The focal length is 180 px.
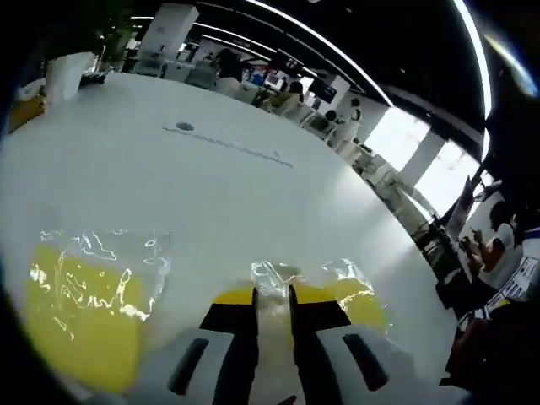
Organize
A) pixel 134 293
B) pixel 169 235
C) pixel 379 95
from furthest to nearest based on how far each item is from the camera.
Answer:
pixel 379 95
pixel 169 235
pixel 134 293

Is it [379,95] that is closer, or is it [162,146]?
[162,146]

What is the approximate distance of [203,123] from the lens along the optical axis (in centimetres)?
35.5

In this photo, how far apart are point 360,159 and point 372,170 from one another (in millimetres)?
474

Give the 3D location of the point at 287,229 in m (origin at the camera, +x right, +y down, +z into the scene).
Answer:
(0.017, 0.033, 0.219)

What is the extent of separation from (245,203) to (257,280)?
0.10 meters

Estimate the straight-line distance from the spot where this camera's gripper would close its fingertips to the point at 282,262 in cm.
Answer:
5.2

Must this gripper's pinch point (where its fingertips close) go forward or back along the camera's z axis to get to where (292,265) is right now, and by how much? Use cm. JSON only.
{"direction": "forward", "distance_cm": 5.3}

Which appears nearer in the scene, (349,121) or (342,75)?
(349,121)

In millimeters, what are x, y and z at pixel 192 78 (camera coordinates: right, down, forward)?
(-1289, -1967, 2124)

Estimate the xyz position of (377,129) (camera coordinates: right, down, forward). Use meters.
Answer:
(3.262, -2.297, 4.598)

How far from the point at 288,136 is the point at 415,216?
5.726ft

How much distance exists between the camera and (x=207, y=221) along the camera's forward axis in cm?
16.9

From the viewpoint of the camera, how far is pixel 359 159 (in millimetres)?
4255

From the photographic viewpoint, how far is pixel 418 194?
10.822ft

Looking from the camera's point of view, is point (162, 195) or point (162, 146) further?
point (162, 146)

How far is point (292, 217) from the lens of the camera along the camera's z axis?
0.801 ft

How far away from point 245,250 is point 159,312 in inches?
3.90

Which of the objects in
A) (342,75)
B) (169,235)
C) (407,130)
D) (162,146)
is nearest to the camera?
(169,235)

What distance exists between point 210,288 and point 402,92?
536.4cm

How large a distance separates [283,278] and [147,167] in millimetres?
202

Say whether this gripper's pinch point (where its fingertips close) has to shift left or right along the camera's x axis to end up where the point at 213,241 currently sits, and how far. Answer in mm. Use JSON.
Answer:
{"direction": "left", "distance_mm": 53}

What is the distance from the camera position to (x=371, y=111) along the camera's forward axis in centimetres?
471.1

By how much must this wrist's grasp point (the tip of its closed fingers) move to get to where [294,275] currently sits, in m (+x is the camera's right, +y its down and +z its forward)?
(0.023, 0.022, 0.043)

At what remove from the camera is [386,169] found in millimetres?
4122

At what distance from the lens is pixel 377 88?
3.61 metres

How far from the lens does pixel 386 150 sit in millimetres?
4338
